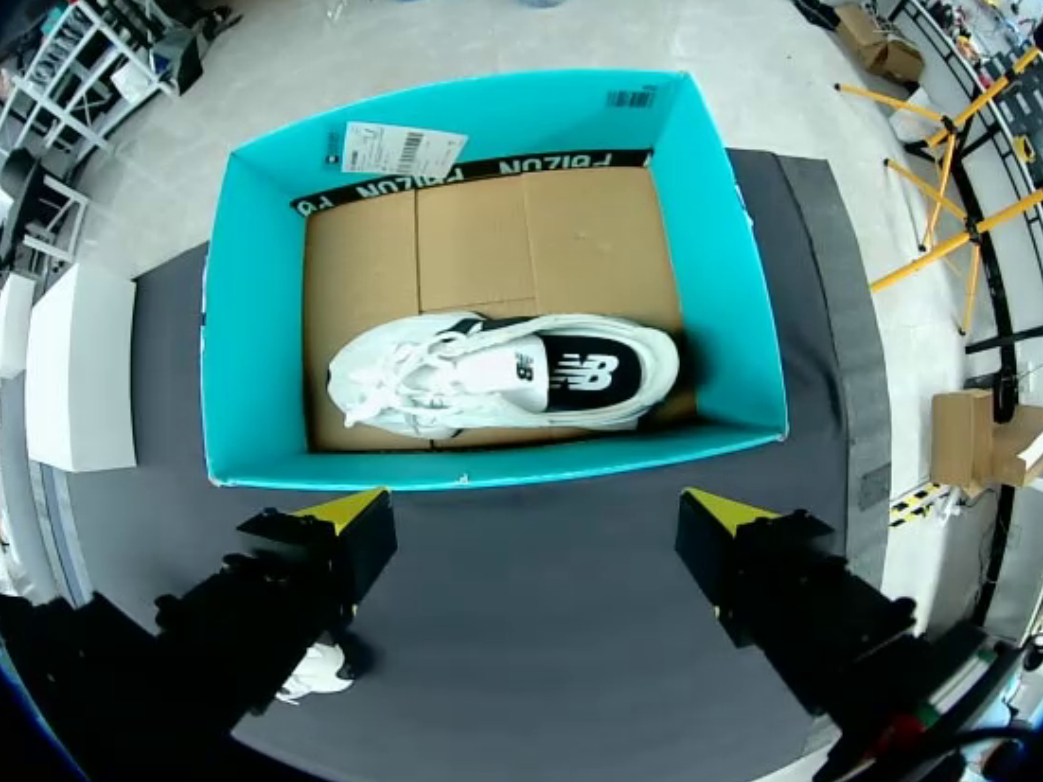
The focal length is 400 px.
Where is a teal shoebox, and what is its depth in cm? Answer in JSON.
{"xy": [544, 120], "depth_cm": 30.5}
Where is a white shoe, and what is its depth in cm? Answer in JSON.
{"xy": [430, 375], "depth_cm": 28.8}
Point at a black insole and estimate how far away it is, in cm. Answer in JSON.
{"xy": [595, 372], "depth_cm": 31.9}
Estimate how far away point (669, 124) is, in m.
0.31
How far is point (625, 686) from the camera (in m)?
0.32
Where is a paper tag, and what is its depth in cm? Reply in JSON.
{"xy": [377, 148], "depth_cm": 30.5}
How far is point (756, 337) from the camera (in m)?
0.24
